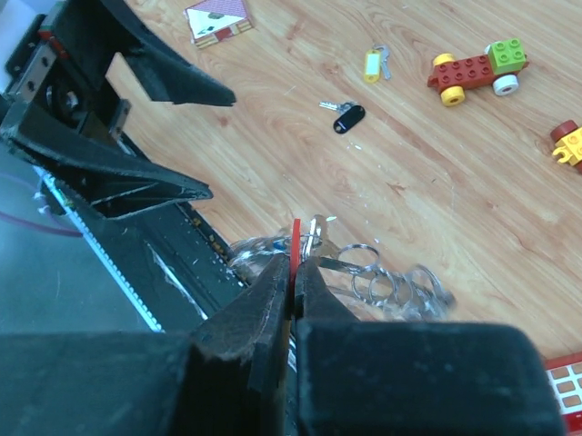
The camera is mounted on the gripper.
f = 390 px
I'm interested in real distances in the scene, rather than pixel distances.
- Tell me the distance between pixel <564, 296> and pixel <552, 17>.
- 35.6 centimetres
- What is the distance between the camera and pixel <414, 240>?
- 46.5 centimetres
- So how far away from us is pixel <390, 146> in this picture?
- 49.8 centimetres
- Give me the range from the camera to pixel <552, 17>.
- 48.4 centimetres
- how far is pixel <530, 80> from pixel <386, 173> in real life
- 21.5 centimetres
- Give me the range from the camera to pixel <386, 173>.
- 49.1 centimetres
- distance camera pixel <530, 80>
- 47.3 centimetres
